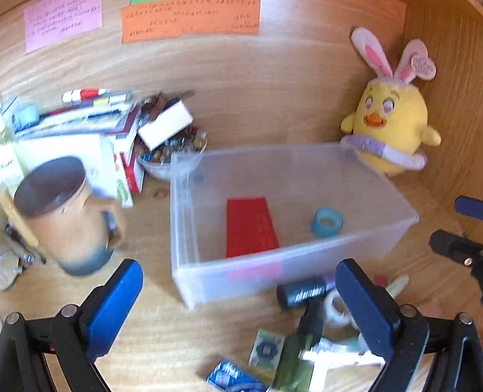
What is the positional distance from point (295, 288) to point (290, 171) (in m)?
0.18

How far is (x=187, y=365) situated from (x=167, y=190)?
0.24 meters

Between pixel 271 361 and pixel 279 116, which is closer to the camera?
pixel 271 361

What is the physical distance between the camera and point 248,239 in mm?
250

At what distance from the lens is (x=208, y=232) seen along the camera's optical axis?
11.17 inches

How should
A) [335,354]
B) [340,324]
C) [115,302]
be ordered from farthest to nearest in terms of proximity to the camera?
1. [340,324]
2. [335,354]
3. [115,302]

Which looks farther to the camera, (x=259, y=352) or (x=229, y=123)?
(x=229, y=123)

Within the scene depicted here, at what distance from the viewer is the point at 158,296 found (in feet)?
0.71

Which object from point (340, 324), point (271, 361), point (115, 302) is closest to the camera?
point (115, 302)

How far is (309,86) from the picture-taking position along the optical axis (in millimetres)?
384

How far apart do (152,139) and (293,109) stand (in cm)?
26.1

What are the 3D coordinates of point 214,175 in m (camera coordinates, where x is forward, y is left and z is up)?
(0.307, 0.036, 0.027)

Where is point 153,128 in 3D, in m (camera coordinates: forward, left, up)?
(0.294, 0.119, 0.092)

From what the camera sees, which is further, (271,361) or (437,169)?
(437,169)

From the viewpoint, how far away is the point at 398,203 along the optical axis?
239 mm

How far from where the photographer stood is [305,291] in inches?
7.99

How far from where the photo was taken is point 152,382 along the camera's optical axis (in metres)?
0.15

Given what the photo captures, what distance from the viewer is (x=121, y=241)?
220 mm

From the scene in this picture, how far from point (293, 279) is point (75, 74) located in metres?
0.42

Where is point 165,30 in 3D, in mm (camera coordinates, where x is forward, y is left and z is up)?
(269, 111, 244)

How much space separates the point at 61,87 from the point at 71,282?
0.30 metres

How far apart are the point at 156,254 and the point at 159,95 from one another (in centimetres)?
21.8

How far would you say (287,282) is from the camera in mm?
218
